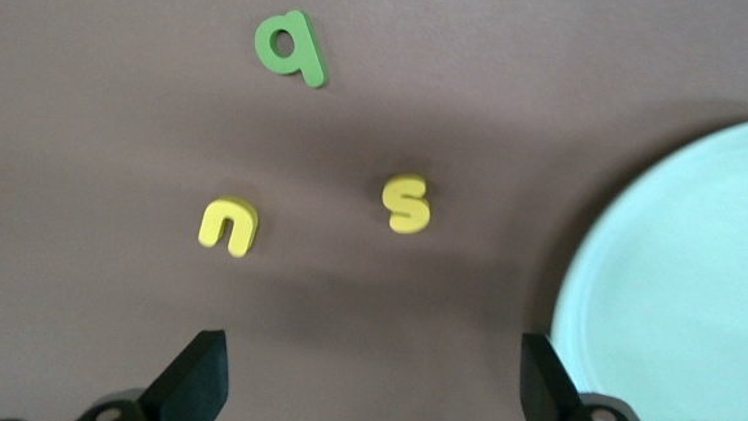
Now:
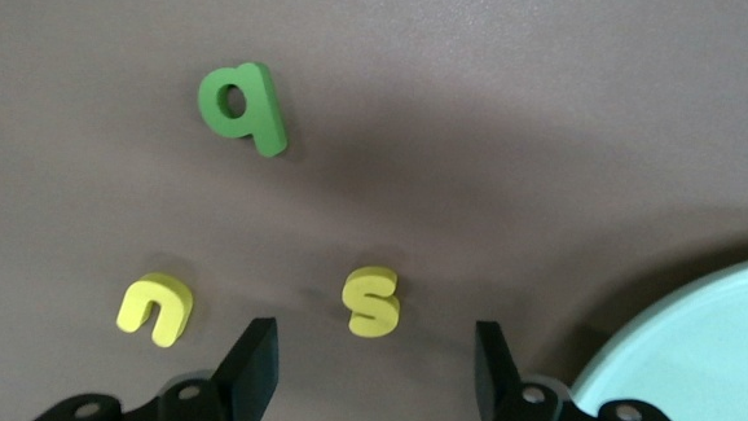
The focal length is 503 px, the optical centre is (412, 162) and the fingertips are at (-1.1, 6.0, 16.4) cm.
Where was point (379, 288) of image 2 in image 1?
[413, 189]
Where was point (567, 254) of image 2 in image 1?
[565, 152]
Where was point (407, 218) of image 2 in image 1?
[430, 131]
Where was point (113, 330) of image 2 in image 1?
[195, 246]
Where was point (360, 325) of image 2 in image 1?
[399, 223]
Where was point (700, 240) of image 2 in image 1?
[671, 130]
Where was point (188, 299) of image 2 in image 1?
[255, 215]
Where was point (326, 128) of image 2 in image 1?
[359, 60]
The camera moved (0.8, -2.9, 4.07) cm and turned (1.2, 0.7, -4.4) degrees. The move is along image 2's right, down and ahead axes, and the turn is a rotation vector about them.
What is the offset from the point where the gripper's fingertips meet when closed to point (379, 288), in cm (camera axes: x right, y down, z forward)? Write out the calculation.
Same point in image 1: (413, 189)
Lens distortion: small
Corrected for the turn = (413, 189) rotated by (-1.2, -0.7, 4.4) degrees = (404, 199)
Shift in y = 199 - 288 = -89 px
Pixels from centre = 199 - 162 = 37 px
Depth = (focal length × move down - pixels from centre × move ahead) / shift = (503 × (-2.9) - 37 × 4.07) / (-89) = (-1458.7 - 150.59) / (-89) = -1609.29 / (-89) = 18.1 cm
Right of the camera = (x - centre x) × depth / focal length = (379 - 412) × 18.1 / 503 = -1.2 cm
Down from the camera = (y - centre y) × depth / focal length = (288 - 162) × 18.1 / 503 = 4.5 cm
Offset = (right, down, depth) - fingertips = (-1.2, 4.5, 18.1) - (-1.1, 6.0, 16.4) = (-0.1, -1.5, 1.7) cm
Is that point where the fingertips would close? no
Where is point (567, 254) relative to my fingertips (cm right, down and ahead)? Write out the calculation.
Same point in image 1: (565, 152)
Lens distortion: small
Corrected for the turn = (565, 152) rotated by (-1.2, -0.7, 4.4) degrees = (558, 174)
Shift in y = 174 - 254 = -80 px
Pixels from centre = 174 - 162 = 12 px
Depth = (focal length × move down - pixels from centre × move ahead) / shift = (503 × (-2.9) - 12 × 4.07) / (-80) = (-1458.7 - 48.84) / (-80) = -1507.54 / (-80) = 18.8 cm
Right of the camera = (x - centre x) × depth / focal length = (567 - 412) × 18.8 / 503 = 5.8 cm
Down from the camera = (y - centre y) × depth / focal length = (254 - 162) × 18.8 / 503 = 3.4 cm
Offset = (right, down, depth) - fingertips = (5.8, 3.4, 18.8) - (-1.1, 6.0, 16.4) = (6.9, -2.6, 2.4) cm
Is that point where the fingertips would close? no
